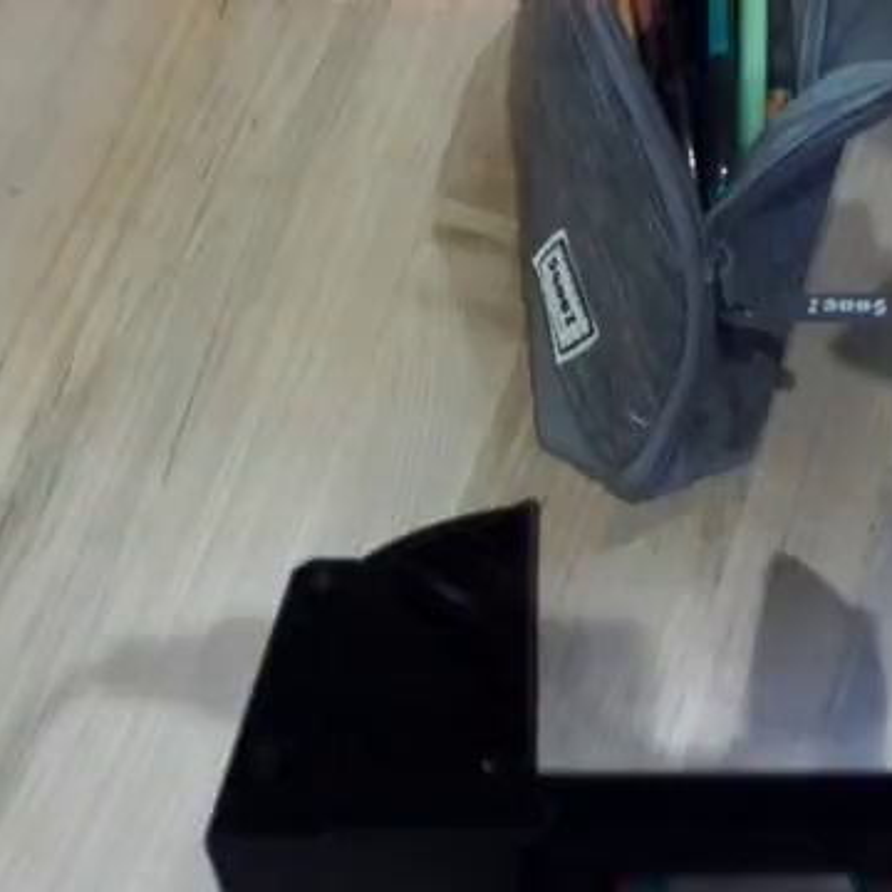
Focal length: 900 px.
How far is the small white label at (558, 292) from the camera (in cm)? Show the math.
Actual size ≈ 3.7 cm
Endpoints: (543, 243), (579, 354)
Size in pixels = √((579 - 543)² + (354 - 243)²) = 117 px
Distance = focal length × actual size / size in pixels = 900 × 3.7 / 117 = 28.5 cm
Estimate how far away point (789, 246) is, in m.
0.289
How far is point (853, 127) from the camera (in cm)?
26.4
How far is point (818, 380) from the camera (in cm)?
32.6
